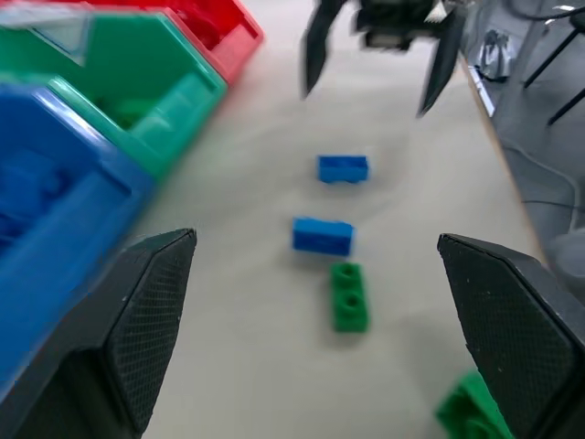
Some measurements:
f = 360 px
distant one of pixel 175,248, pixel 57,226: pixel 57,226
pixel 365,249 depth value (inches): 7.6
farther from viewpoint pixel 538,341 vs pixel 72,175: pixel 72,175
